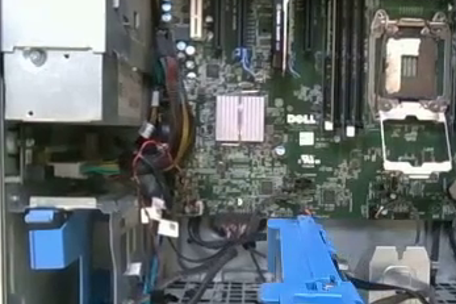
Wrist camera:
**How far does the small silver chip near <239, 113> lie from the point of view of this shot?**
19.0 inches.

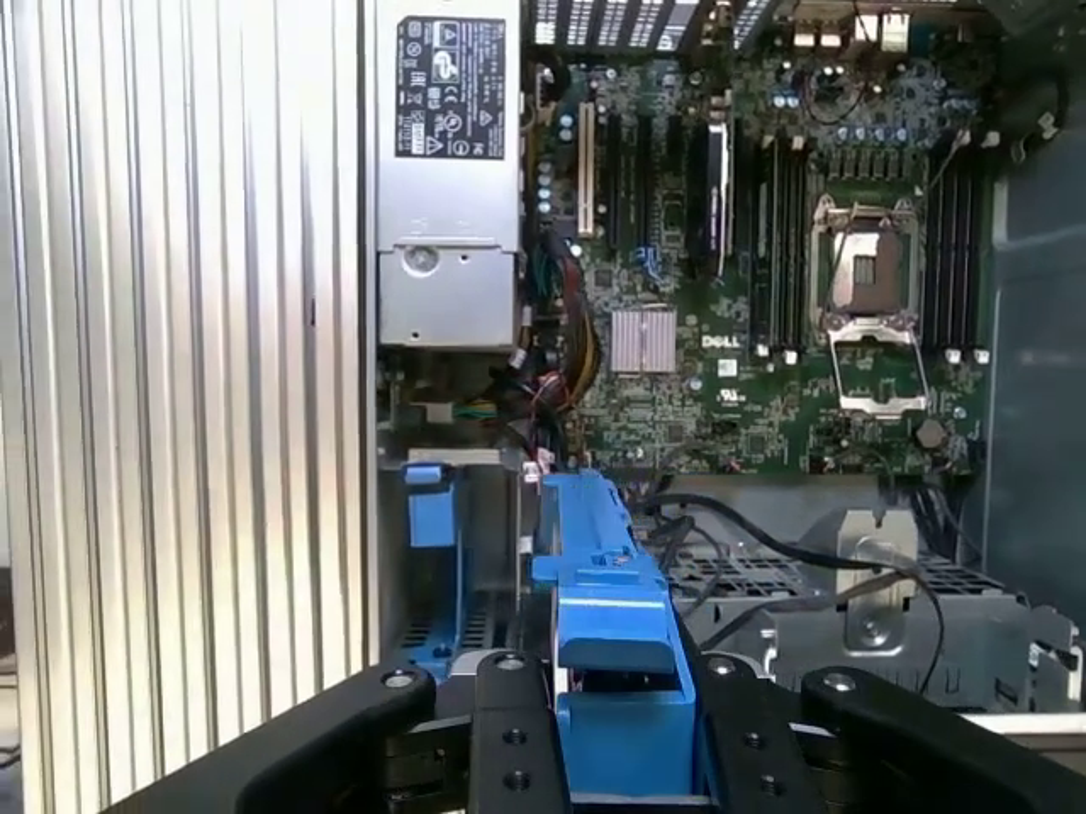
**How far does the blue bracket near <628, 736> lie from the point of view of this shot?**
4.1 inches.

